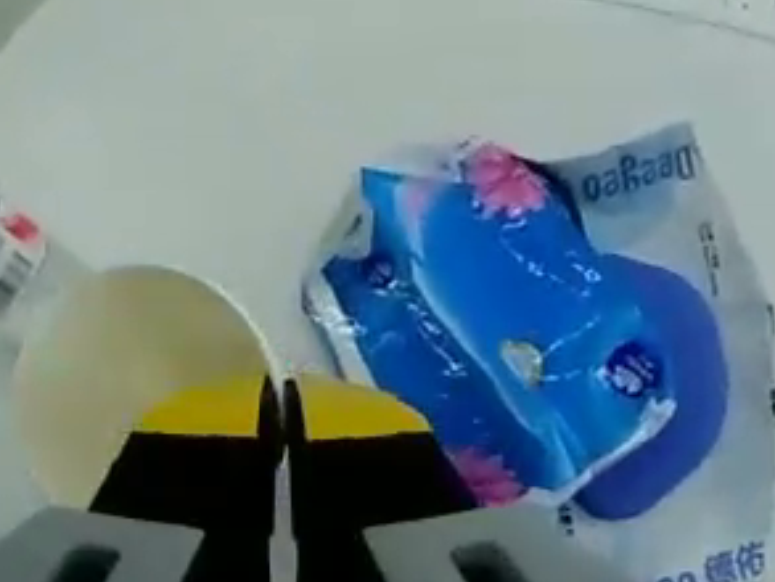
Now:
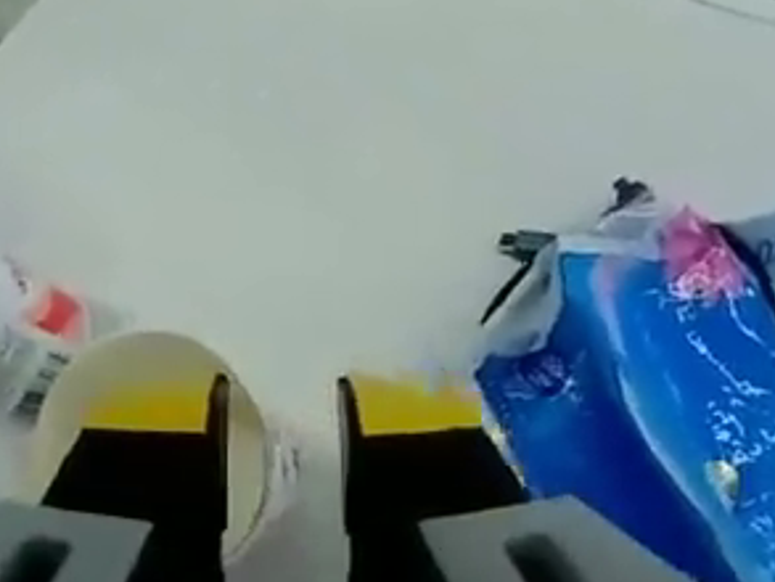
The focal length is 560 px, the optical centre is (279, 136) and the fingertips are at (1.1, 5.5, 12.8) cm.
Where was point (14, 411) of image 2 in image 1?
out of view
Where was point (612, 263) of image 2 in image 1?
[417, 183]
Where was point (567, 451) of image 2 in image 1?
[395, 335]
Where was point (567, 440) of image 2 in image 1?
[395, 327]
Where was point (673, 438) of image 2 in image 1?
[470, 320]
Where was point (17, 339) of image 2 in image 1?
out of view
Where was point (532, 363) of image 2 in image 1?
[370, 266]
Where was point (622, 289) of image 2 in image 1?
[427, 204]
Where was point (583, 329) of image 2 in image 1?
[389, 233]
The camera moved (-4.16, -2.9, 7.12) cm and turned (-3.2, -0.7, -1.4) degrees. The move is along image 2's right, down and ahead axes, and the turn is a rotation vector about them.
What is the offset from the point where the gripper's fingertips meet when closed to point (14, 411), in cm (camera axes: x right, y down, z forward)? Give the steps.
Match in image 1: out of view, so can't triangulate
Estimated depth ≈ 14.2 cm
Right of the camera ≈ -8.1 cm
Down from the camera ≈ 8.4 cm
Offset = (right, down, depth) - fingertips = (-8.1, 8.4, 14.2) - (1.1, 5.5, 12.8) = (-9.2, 2.9, 1.4) cm
Would the fingertips close on that exact spot? no
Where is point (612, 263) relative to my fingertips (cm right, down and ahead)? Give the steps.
Match in image 1: (417, 183)
Lens distortion: too large to triangulate
Estimated depth ≈ 13.9 cm
Right of the camera ≈ 9.7 cm
Down from the camera ≈ 3.7 cm
Offset = (right, down, depth) - fingertips = (9.7, 3.7, 13.9) - (1.1, 5.5, 12.8) = (8.6, -1.8, 1.1) cm
Would the fingertips close on that exact spot? no
